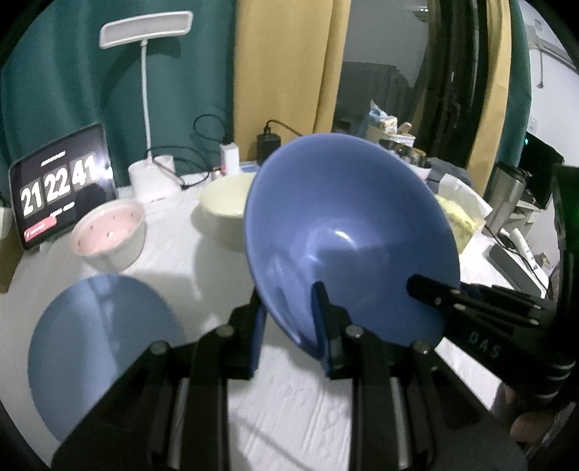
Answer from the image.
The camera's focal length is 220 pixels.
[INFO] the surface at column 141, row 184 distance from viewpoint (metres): 0.329
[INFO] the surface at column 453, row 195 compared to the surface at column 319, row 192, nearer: surface at column 319, row 192
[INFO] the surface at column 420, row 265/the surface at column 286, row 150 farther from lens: surface at column 420, row 265
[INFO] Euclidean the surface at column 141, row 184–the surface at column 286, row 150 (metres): 0.326
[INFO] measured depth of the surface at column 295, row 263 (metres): 0.173
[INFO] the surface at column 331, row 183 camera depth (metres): 0.186
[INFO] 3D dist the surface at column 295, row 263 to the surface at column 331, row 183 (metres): 0.075
